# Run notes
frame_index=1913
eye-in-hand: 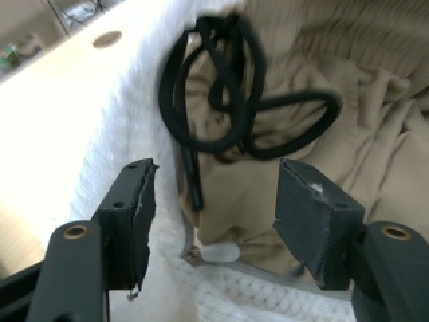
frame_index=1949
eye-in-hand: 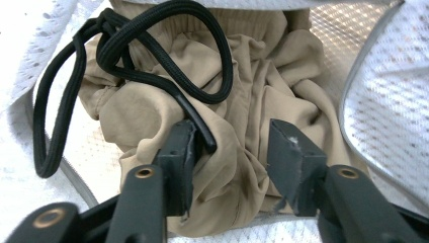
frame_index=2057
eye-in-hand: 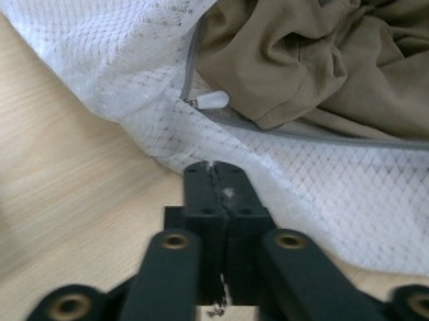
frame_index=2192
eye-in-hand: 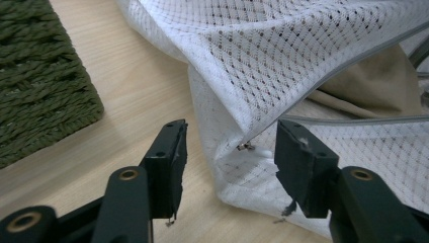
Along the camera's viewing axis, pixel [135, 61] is nine inches out.
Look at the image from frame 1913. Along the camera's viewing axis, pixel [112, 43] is sixteen inches out.
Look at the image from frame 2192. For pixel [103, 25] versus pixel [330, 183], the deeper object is pixel [103, 25].
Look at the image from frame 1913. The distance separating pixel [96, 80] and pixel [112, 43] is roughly three inches.
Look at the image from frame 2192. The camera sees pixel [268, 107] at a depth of five inches.
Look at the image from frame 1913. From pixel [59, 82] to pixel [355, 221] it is sixteen inches.
